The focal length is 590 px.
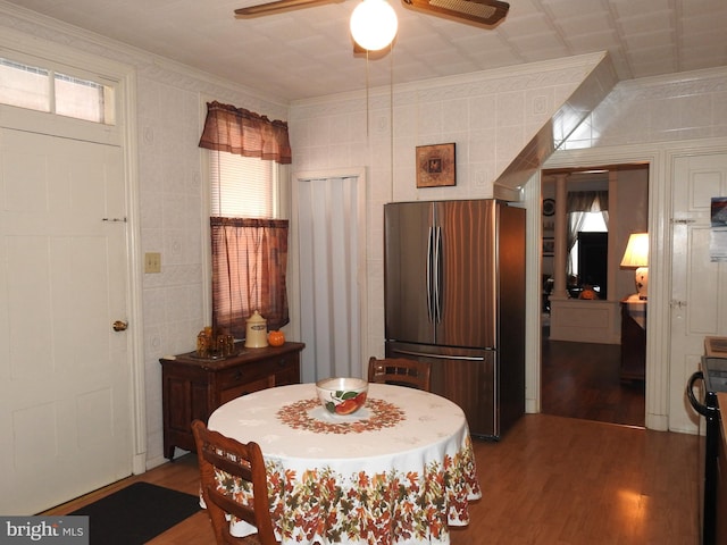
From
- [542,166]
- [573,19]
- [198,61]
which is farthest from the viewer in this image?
[542,166]

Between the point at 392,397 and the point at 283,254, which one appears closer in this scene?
the point at 392,397

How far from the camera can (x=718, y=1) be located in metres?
2.96

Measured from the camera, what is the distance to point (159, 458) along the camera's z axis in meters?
3.80

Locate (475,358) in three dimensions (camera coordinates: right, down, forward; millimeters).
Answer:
(773, 593, 4062)

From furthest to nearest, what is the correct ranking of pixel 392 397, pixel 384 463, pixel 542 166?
pixel 542 166 → pixel 392 397 → pixel 384 463

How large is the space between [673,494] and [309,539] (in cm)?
242

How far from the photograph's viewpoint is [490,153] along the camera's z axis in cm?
425

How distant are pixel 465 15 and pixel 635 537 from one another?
250 centimetres

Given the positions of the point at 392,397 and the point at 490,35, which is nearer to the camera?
the point at 392,397

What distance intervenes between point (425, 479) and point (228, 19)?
8.31 feet

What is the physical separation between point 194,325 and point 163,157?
1.14m

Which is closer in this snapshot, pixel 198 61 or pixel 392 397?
pixel 392 397

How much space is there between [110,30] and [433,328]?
2.73 metres

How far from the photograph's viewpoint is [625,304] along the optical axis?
5.75 metres

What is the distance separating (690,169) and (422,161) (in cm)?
192

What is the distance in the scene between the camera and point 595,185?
33.8 ft

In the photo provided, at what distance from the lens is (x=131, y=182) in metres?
3.55

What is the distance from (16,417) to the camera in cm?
298

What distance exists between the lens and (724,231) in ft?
13.6

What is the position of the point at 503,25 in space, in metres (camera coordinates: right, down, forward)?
(0.78, -1.38, 3.28)

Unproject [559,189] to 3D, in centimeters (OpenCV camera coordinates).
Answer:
(292, -124, 875)

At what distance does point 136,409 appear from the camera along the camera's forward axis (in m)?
3.64
